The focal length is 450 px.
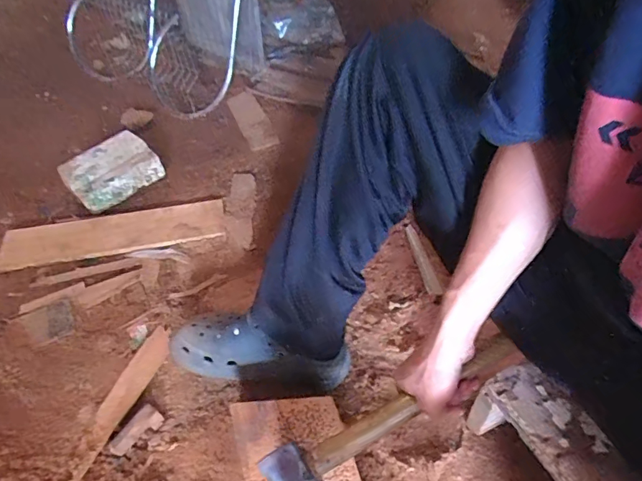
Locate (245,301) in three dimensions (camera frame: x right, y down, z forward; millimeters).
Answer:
(-128, 103, 760)

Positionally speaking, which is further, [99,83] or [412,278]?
[99,83]

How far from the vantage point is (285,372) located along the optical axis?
0.635m

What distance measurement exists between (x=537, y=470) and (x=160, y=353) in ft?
1.843

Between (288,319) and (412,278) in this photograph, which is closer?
(288,319)

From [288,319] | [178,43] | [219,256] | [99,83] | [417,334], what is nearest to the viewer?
[288,319]

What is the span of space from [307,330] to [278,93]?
2.563 feet

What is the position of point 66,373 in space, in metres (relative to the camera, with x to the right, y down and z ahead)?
(-0.387, 0.203, 0.686)

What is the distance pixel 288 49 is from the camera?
4.405ft

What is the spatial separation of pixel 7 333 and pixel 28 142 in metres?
0.743

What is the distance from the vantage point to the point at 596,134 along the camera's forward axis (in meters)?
0.285

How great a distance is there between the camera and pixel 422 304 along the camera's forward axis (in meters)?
0.789

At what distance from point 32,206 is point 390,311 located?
776 millimetres

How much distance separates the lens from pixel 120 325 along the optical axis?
735 millimetres

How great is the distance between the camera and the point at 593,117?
27.9 centimetres

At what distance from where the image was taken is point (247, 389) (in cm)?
64.7

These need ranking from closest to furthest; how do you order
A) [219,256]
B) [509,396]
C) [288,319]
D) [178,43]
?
[509,396] → [288,319] → [219,256] → [178,43]

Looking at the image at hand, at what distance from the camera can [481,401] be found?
546mm

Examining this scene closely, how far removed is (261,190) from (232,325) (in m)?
0.397

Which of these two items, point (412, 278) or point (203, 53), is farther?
point (203, 53)

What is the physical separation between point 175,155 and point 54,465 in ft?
2.095

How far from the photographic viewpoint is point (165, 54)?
3.798 ft

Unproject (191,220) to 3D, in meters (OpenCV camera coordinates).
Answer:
(-0.249, -0.038, 0.871)
